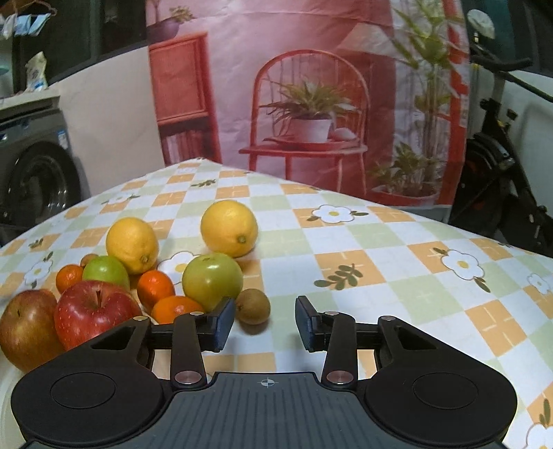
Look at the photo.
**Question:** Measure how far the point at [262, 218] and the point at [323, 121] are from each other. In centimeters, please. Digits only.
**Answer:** 64.4

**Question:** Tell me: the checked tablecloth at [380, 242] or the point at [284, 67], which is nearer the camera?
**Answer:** checked tablecloth at [380, 242]

